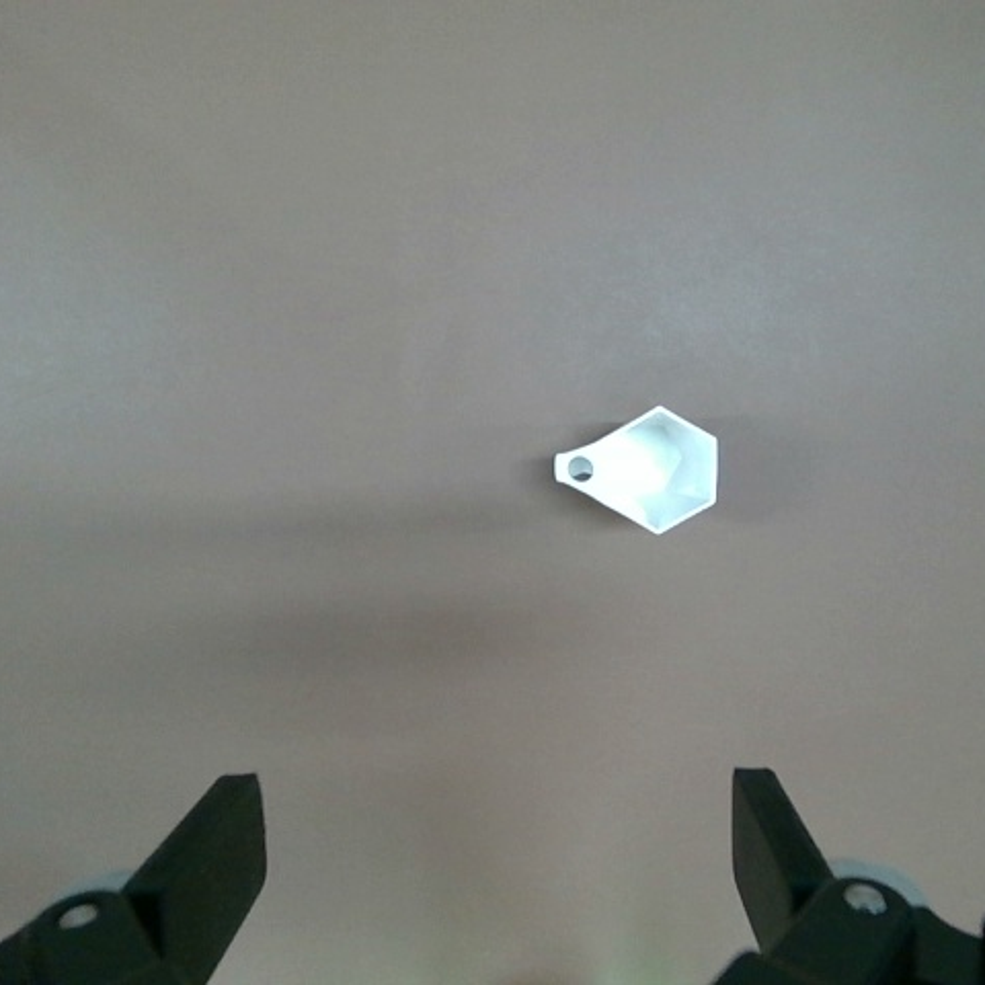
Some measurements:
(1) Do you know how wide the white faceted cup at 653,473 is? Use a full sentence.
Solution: The estimated width of the white faceted cup at 653,473 is 9.6 centimeters.
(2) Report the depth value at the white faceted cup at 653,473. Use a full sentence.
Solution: Relative to the camera, the white faceted cup at 653,473 sits at a depth of 59.8 centimeters.
